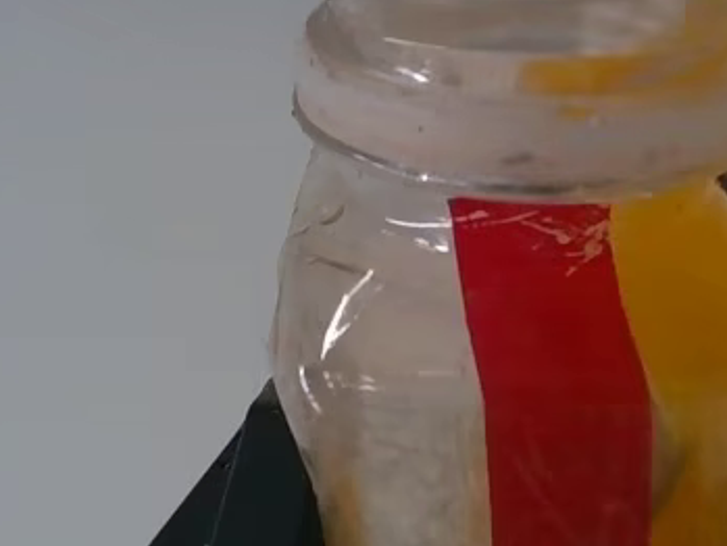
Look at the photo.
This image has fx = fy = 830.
**Question:** Let me know the depth of the point at [323, 542]. Answer in a sentence.
**Answer:** It's 3 in away.

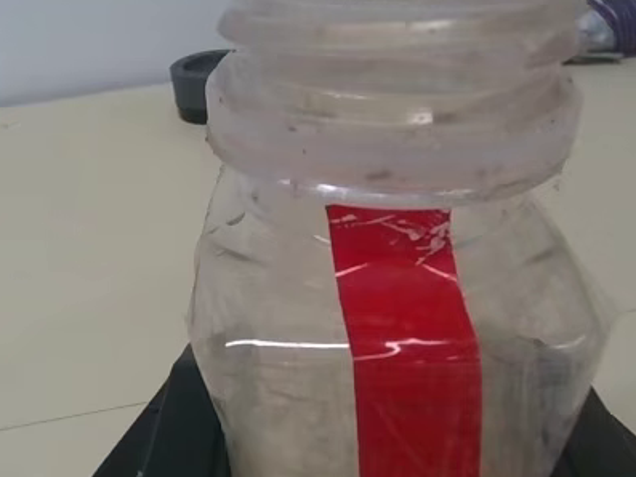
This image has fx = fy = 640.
**Question:** Let me know the depth of the point at [366, 210]. Answer in a sentence.
**Answer:** It's 3 in away.

